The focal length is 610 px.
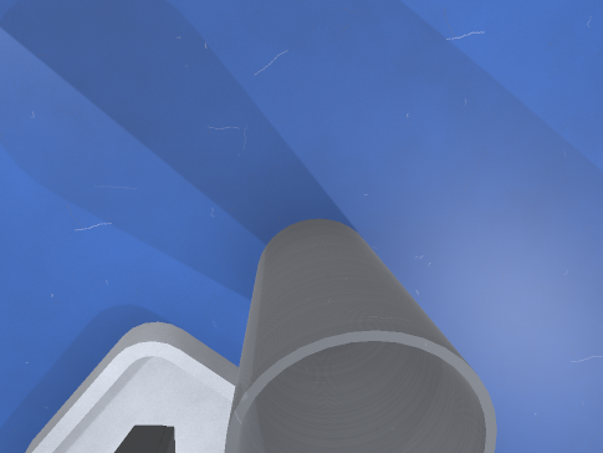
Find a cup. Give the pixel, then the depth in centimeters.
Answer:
(351, 397), 23.2 centimeters

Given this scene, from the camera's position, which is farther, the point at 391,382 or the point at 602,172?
the point at 602,172

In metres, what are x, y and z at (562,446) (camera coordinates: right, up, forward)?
(0.135, -0.113, 0.319)

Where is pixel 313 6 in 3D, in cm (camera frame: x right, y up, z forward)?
(0.5, 8.3, 23.1)

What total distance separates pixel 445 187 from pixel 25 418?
219 mm

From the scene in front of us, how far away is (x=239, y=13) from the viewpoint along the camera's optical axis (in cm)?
22.9

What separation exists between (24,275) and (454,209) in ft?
0.613

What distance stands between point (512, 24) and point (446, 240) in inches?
3.65

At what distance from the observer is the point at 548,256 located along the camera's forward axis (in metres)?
0.278

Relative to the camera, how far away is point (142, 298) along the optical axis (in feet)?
0.877

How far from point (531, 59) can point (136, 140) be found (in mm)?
161

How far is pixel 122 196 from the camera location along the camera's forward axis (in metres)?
0.250

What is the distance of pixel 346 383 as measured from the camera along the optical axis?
0.239 metres

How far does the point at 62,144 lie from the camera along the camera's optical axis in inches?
9.47

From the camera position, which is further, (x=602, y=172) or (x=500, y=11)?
(x=602, y=172)

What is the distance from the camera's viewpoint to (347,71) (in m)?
0.241

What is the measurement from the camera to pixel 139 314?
270 millimetres

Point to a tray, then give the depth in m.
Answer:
[147,403], 0.283 m
